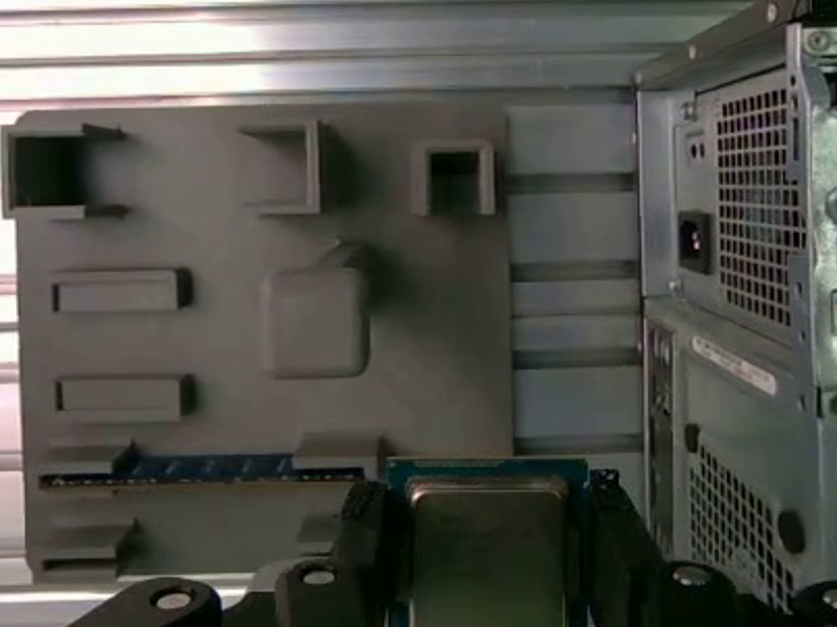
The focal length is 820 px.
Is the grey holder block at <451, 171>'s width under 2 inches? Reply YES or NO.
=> YES
